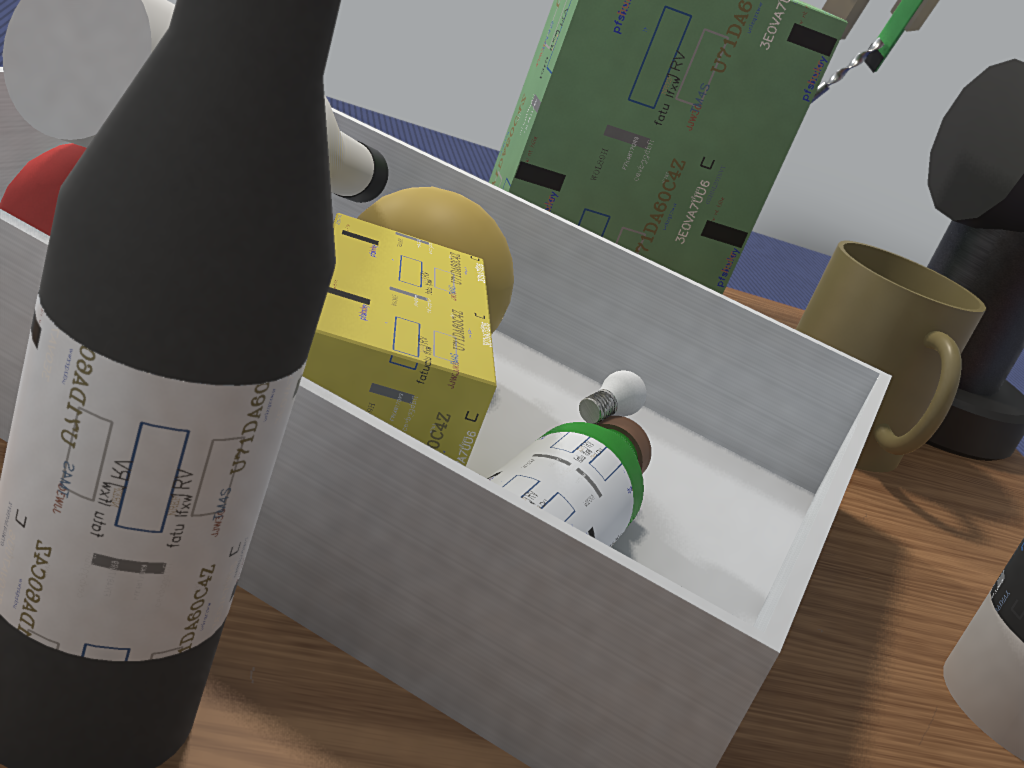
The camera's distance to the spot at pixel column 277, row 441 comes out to 26.8 centimeters.
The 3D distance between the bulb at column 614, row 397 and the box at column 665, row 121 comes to 27.2 centimeters.
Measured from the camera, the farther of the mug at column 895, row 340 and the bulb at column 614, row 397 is the mug.
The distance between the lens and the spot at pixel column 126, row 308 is 23.0 centimeters.
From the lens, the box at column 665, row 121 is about 70.0 centimeters away.
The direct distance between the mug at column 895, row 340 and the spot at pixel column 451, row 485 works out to 37.3 centimeters.
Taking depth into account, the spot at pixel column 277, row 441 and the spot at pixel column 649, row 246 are 50.0 centimeters apart.
